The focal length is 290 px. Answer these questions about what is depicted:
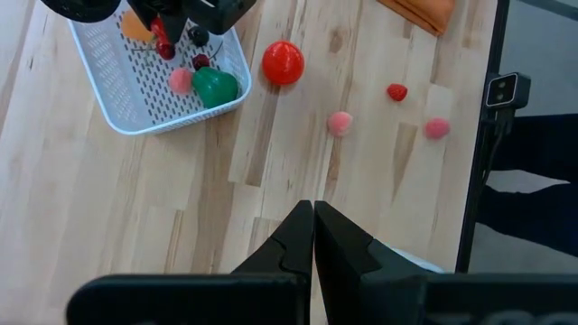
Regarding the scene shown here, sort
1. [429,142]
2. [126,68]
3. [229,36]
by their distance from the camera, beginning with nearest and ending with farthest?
1. [229,36]
2. [126,68]
3. [429,142]

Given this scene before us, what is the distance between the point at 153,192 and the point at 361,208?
11.04 inches

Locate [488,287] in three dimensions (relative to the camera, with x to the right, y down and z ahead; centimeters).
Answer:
(2.4, 1.5, 3.5)

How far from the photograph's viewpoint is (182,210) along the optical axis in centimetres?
37.2

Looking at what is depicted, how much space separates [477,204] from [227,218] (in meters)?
0.383

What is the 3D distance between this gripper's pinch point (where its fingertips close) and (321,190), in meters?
0.300

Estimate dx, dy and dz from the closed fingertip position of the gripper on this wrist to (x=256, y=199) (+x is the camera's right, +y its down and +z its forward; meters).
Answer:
(-0.055, 0.027, 0.281)

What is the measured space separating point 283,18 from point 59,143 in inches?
12.82

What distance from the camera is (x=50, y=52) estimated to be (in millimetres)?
348

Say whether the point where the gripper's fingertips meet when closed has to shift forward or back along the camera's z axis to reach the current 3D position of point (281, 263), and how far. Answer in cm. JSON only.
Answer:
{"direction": "back", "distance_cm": 4.8}

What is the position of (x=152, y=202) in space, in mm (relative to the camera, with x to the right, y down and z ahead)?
(-174, 47, 366)

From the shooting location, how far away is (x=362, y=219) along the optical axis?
1.370 feet

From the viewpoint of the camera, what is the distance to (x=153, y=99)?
0.366m

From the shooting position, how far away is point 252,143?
1.282 feet

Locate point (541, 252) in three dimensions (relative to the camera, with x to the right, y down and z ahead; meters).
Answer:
(1.161, 0.404, 1.341)

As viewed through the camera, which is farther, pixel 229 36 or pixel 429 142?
pixel 429 142

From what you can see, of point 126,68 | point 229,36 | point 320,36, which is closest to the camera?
point 229,36

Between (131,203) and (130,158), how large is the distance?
56 millimetres

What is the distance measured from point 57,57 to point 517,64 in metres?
1.896

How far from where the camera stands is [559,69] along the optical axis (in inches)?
60.97

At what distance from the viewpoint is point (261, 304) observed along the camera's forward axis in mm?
35

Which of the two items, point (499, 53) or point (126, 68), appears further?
point (499, 53)

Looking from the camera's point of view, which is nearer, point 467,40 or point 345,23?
point 345,23

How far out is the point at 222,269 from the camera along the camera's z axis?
38.0cm

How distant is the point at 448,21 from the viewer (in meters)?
0.445

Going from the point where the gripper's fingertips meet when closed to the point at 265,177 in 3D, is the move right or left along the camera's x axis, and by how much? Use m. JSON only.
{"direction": "left", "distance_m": 0.044}

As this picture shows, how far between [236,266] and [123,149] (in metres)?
0.206
